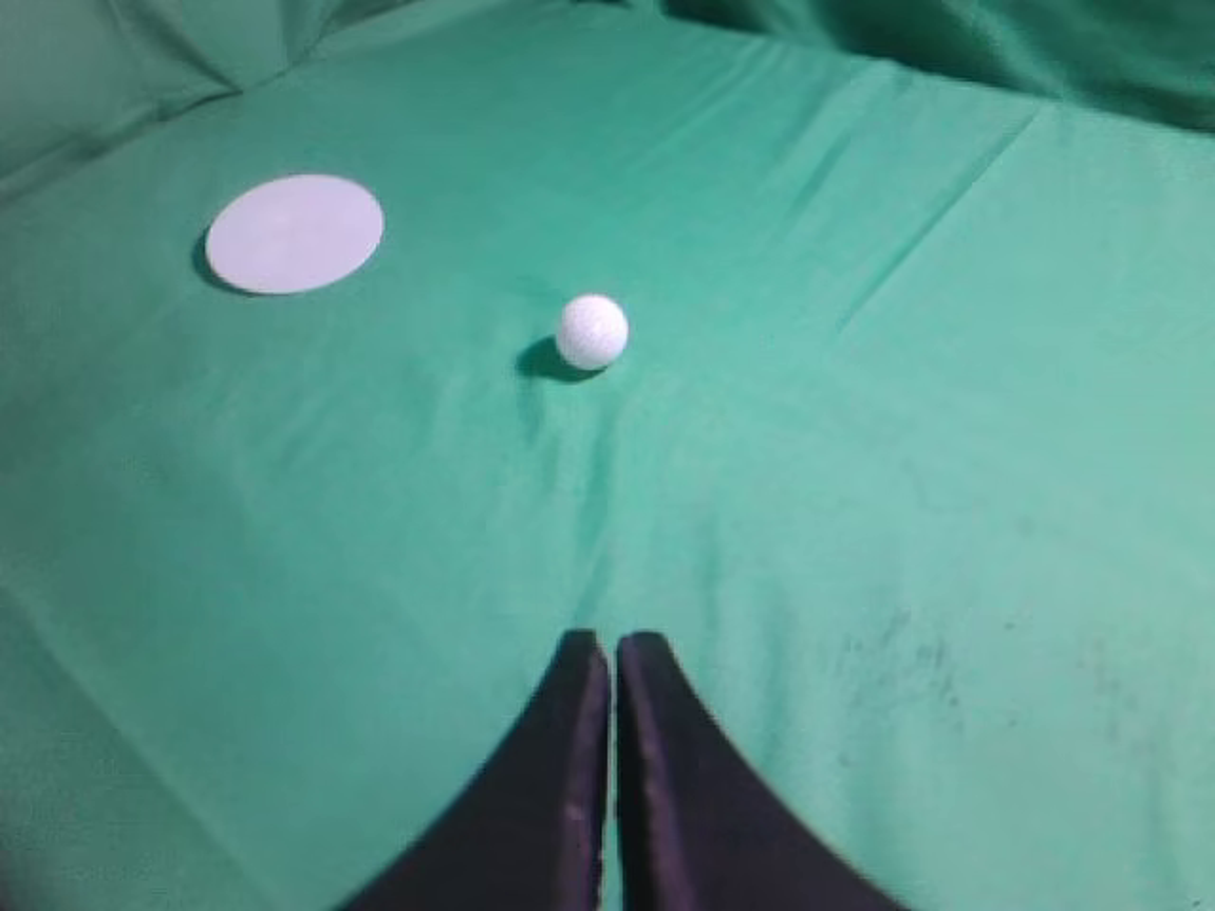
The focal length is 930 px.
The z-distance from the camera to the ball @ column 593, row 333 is 50.5 centimeters.
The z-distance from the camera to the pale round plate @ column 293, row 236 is 65.4 centimeters.
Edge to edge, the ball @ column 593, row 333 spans 3.7 centimeters.
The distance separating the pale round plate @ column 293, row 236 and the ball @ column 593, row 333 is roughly 27.2 centimeters.
